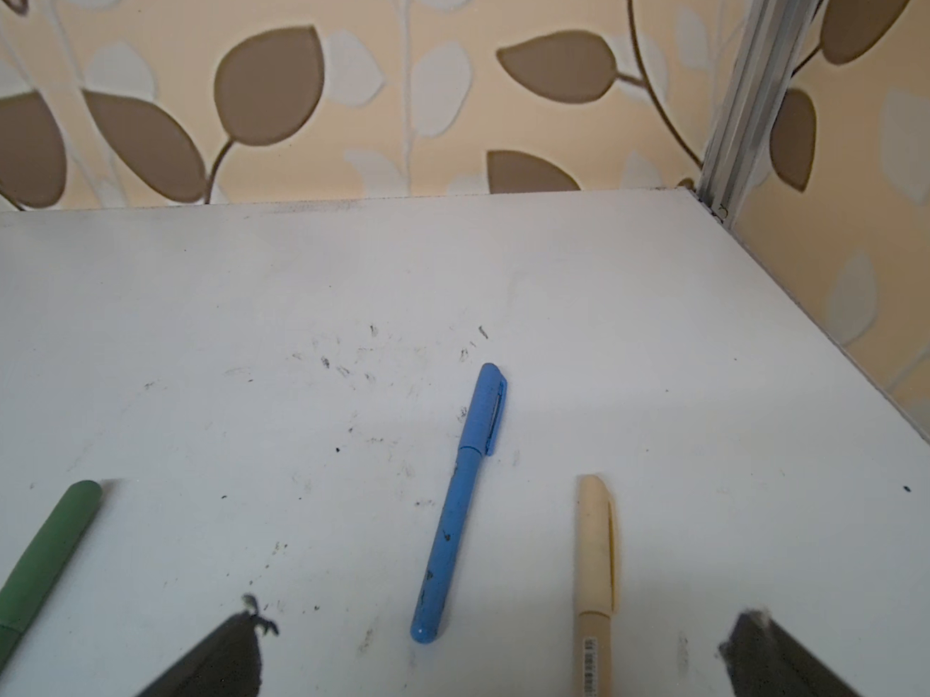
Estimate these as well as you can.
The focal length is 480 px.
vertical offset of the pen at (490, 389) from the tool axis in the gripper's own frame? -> down: 1.5 in
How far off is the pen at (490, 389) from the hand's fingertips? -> 6.6 in
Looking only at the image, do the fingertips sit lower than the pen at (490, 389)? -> yes
